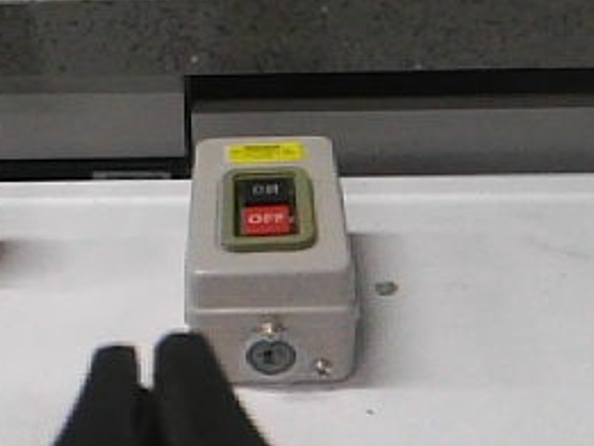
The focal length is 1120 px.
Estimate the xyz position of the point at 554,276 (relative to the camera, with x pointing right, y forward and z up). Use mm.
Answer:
(100, 465, -20)

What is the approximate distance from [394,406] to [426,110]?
172 mm

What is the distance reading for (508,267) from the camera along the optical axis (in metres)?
0.471

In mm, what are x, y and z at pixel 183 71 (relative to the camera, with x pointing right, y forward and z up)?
(-50, 497, 68)

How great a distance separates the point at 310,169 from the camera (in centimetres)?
43.4

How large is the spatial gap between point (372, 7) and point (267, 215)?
0.413 ft

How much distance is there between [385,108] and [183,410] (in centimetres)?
43.5

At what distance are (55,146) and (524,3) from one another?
0.223m

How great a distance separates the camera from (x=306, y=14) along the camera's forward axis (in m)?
0.483

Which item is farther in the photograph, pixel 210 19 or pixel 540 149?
pixel 540 149

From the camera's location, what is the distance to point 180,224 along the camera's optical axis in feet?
1.639

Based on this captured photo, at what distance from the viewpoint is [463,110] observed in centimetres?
52.4

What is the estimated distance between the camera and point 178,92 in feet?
1.693

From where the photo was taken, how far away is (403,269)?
1.539ft

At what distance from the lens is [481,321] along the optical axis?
0.440 m

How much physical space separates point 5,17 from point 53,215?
0.306 feet

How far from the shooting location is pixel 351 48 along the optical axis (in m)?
0.492

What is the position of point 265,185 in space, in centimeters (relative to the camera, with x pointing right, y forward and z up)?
(-1.2, 42.2, 1.4)

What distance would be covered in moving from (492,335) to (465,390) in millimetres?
34
